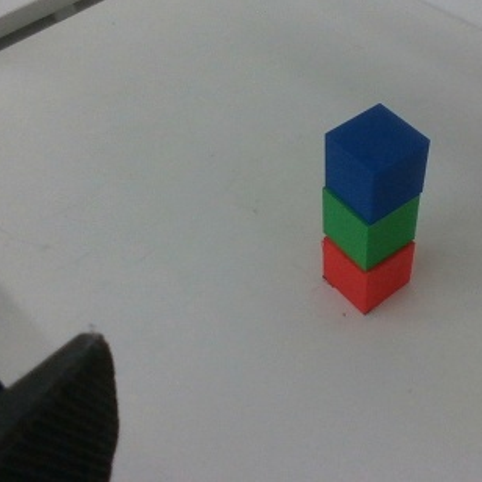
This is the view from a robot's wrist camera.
camera-nearest of the blue cube at (374, 146) and the red cube at (363, 287): blue cube
object width the blue cube at (374, 146) (centimeters): 7.1
estimated 3D distance, the red cube at (363, 287) to the blue cube at (374, 146) (centimeters): 12.3
